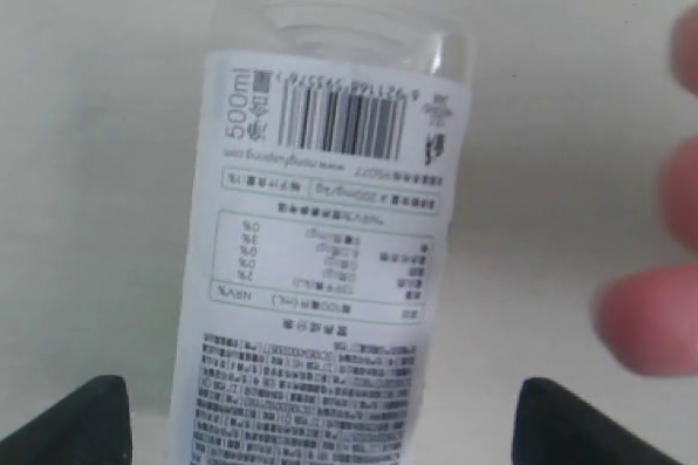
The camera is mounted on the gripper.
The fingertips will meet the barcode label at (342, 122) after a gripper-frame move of 0.005 meters to the right, 0.057 meters up and 0.018 meters forward.
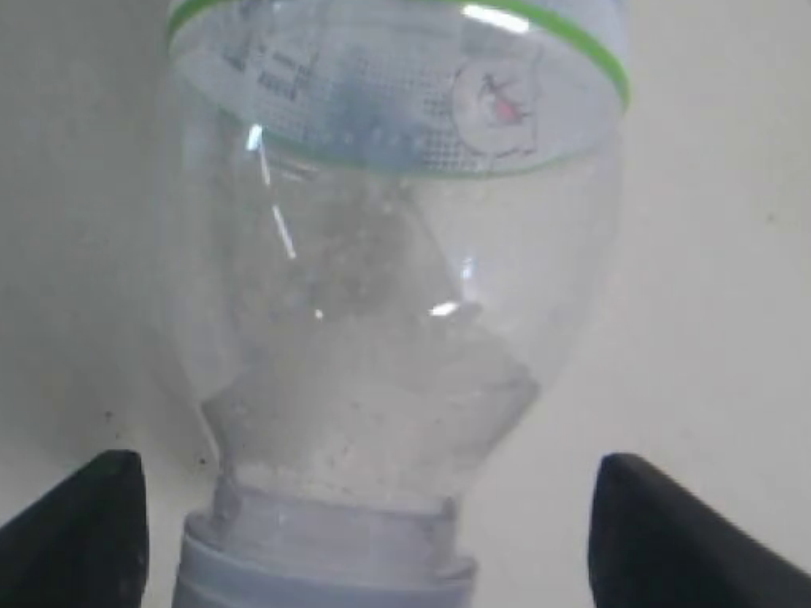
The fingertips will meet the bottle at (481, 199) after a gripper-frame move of 0.025 meters to the right, 0.033 meters up and 0.056 meters forward.
